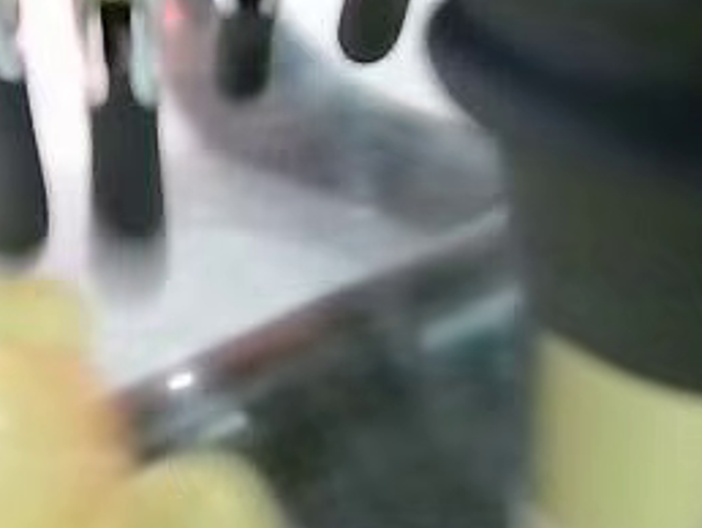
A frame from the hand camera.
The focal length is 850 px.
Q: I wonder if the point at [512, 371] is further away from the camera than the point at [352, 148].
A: no
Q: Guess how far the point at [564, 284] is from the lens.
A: ~6.7 cm
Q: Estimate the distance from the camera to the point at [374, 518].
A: ~11.8 cm
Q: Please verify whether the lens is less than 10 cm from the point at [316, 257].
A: no
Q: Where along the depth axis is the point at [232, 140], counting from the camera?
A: ~17.8 cm
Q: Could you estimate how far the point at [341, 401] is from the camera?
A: ~13.0 cm
